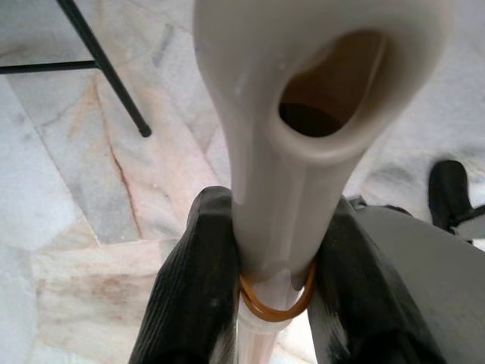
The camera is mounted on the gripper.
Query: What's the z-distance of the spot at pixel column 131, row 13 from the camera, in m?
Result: 0.675 m
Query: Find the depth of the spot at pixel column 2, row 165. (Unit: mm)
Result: 732 mm
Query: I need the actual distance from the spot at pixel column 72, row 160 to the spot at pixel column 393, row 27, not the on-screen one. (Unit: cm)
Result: 78.1 cm
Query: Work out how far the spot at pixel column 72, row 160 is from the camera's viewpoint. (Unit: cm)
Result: 70.8 cm
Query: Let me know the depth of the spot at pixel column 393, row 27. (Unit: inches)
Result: 2.2 in
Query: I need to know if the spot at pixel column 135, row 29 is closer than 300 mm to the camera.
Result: No
